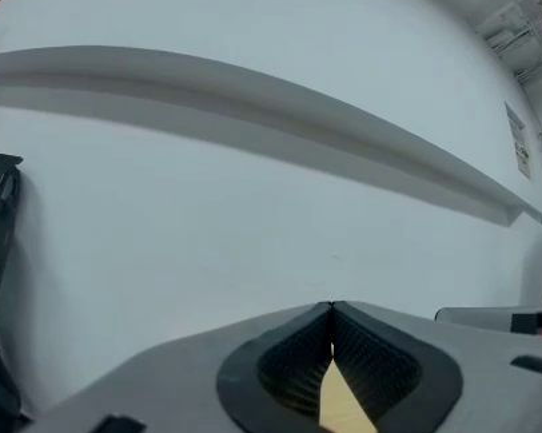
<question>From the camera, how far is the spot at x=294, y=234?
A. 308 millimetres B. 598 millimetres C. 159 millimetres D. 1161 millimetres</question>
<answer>B</answer>
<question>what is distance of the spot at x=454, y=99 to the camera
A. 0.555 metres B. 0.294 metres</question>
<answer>A</answer>
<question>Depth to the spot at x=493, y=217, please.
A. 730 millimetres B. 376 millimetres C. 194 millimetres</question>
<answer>A</answer>
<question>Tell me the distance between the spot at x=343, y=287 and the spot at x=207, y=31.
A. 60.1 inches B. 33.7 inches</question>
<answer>B</answer>
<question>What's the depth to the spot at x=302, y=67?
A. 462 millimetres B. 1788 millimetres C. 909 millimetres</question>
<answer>A</answer>
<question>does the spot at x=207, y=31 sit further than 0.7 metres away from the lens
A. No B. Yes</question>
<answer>A</answer>
